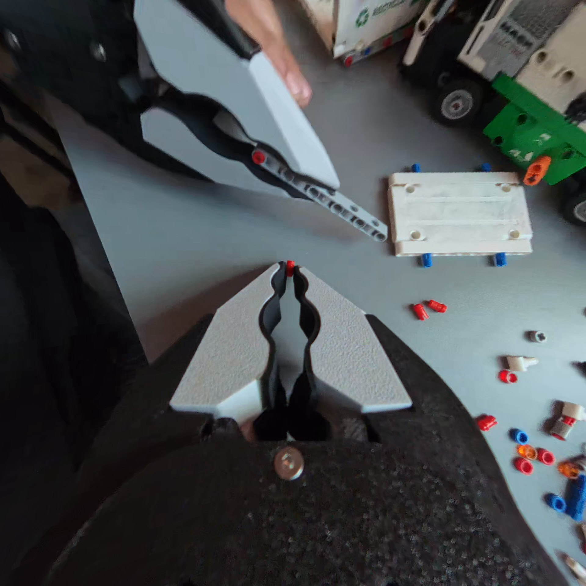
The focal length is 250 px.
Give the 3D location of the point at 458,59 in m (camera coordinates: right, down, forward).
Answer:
(0.103, -0.145, 0.153)

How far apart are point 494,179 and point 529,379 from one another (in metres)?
0.130

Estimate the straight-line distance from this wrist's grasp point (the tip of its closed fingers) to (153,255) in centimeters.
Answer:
8.9

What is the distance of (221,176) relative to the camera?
13.6cm

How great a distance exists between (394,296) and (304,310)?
0.080 metres

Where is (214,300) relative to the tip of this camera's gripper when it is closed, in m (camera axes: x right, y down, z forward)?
(-0.048, 0.020, 0.001)

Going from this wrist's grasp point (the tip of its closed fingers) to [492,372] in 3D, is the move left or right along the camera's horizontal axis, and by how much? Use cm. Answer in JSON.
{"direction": "right", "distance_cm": 12.3}

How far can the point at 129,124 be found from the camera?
0.125 meters

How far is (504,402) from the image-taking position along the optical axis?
0.147 meters

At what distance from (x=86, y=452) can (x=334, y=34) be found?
0.373m

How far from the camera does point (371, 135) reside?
17.7cm

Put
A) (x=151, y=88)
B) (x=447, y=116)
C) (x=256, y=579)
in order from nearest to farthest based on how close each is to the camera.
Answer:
(x=256, y=579), (x=151, y=88), (x=447, y=116)

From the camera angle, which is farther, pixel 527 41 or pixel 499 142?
pixel 499 142

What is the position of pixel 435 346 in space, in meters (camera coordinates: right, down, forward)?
(0.088, 0.033, 0.152)

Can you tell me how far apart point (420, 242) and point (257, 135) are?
0.114 metres

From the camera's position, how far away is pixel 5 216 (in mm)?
211

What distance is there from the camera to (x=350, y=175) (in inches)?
6.74

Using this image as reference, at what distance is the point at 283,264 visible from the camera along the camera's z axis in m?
0.137

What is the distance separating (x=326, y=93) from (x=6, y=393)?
0.991 feet

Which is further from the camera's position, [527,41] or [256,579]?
[527,41]

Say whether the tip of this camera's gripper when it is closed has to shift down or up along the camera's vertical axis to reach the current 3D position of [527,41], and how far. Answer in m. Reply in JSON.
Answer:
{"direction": "up", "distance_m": 0.111}

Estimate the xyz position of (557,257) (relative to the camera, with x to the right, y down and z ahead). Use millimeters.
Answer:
(177, -24, 164)

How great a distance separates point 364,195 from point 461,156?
7.8 centimetres

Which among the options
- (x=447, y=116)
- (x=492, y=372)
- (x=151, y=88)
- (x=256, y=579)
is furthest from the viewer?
(x=447, y=116)

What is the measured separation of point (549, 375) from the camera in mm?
151

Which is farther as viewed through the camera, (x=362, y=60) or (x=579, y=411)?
(x=362, y=60)

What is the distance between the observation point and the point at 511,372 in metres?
0.150
